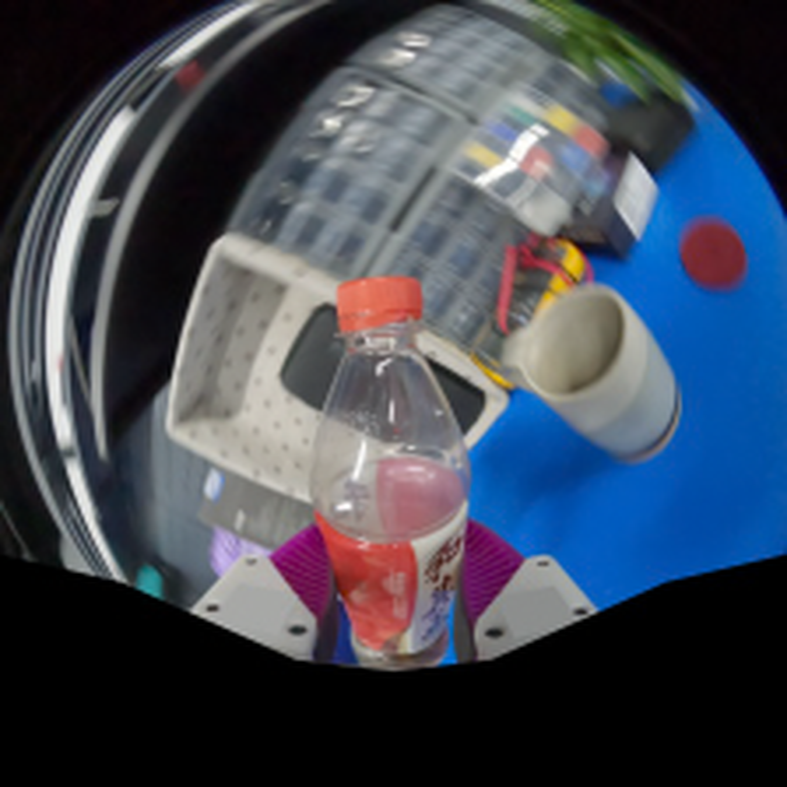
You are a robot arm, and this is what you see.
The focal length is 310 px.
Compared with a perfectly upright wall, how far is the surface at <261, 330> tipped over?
0°
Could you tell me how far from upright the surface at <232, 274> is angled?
78°
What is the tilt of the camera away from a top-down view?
72°
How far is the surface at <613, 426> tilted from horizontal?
89°
